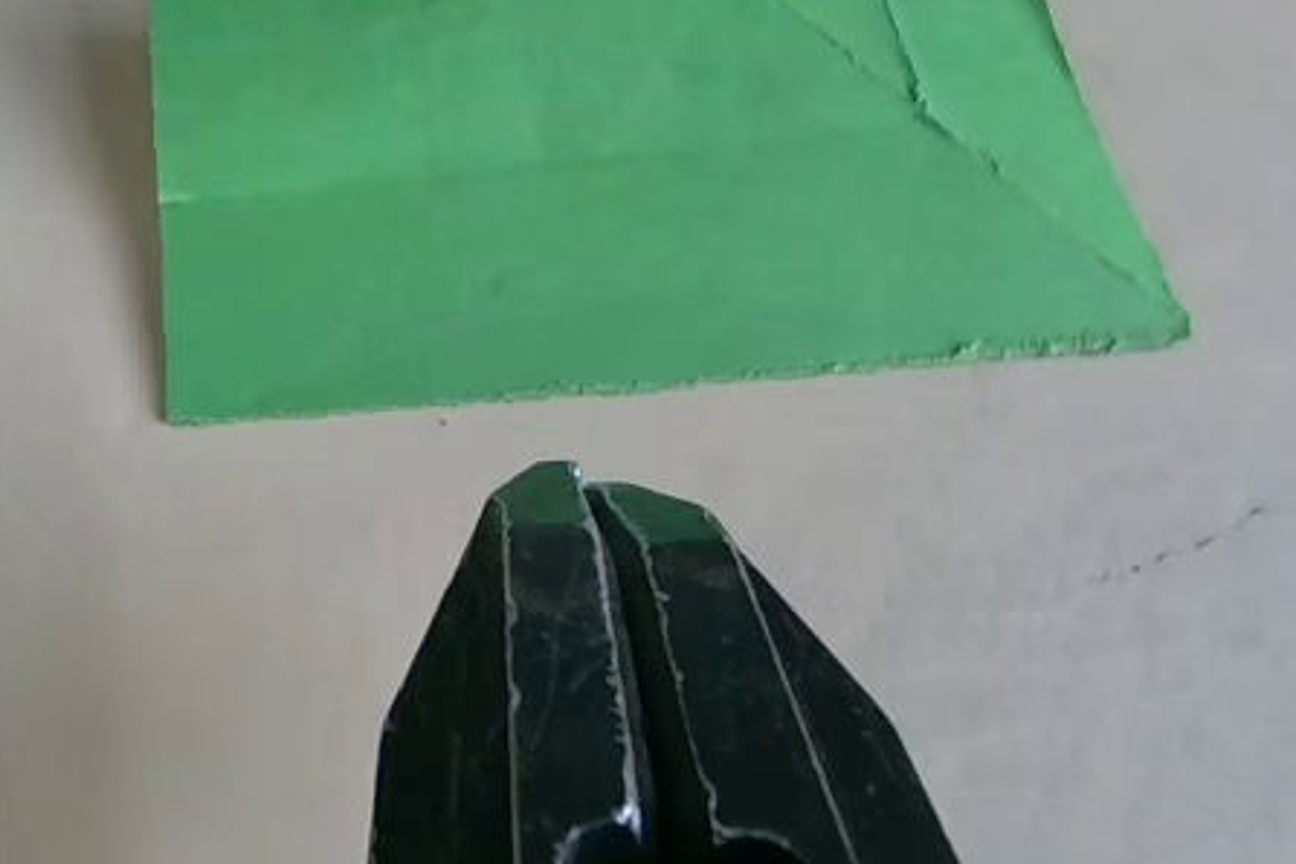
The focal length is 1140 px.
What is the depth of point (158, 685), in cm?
12.4
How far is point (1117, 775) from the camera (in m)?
0.131
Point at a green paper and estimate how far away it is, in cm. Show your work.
Location: (581, 146)
Opposite edges: (160, 179), (1086, 112)
Size in the image = sqrt((1086 - 160)**2 + (179 - 112)**2) = 928 px
Physical size ~ 14.8 cm
Distance = focal length * physical size / size in the image = 1140 * 14.8 / 928 = 18.2 cm
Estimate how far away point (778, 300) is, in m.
0.161
